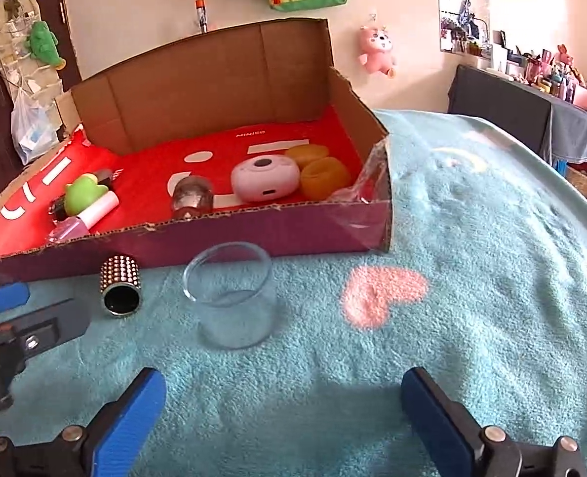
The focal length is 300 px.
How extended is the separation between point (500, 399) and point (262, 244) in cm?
14.1

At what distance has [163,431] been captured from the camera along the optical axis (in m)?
0.10

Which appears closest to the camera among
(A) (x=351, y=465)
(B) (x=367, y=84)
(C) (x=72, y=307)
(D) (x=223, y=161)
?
(A) (x=351, y=465)

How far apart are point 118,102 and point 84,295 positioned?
0.980 feet

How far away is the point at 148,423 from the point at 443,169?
28.9cm

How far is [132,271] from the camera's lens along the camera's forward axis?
154mm

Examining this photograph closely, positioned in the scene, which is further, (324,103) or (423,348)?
(324,103)

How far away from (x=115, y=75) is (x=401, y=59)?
4.223ft

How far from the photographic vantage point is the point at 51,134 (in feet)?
2.76

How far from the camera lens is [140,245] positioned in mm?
157

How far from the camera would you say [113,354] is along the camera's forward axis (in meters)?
0.13

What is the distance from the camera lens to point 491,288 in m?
0.14

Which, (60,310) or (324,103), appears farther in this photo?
(324,103)

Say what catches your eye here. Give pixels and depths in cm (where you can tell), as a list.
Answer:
- blue-green blanket (504, 289): 14.0 cm
- clear glass cup (232, 296)

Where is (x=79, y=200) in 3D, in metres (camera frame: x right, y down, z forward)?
(-0.195, -0.043, 0.227)

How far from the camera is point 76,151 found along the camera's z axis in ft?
1.09

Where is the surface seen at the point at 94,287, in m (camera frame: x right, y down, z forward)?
(-0.136, 0.029, 0.172)

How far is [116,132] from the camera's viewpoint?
36.0cm
